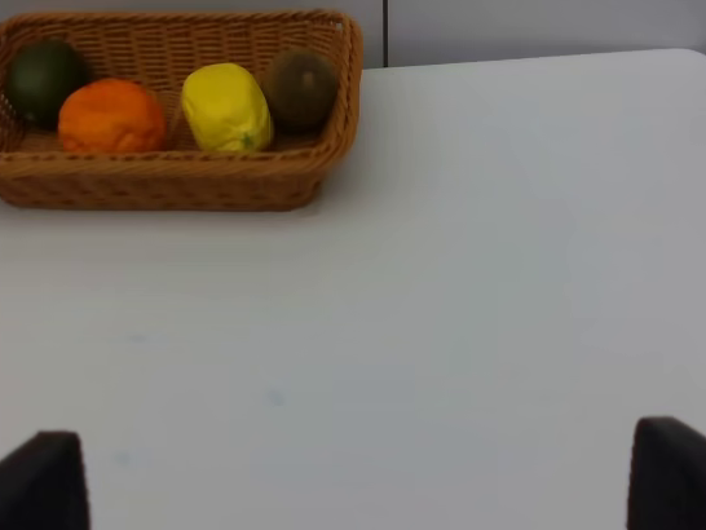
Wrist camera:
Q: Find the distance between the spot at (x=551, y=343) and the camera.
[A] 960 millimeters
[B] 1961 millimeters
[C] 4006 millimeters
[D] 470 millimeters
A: D
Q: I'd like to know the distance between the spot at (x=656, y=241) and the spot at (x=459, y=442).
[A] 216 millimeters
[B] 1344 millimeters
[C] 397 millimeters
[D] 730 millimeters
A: A
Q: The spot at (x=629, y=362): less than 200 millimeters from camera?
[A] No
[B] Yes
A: A
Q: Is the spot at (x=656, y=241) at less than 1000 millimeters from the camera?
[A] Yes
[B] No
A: A
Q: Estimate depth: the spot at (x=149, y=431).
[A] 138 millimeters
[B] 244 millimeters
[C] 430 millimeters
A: C
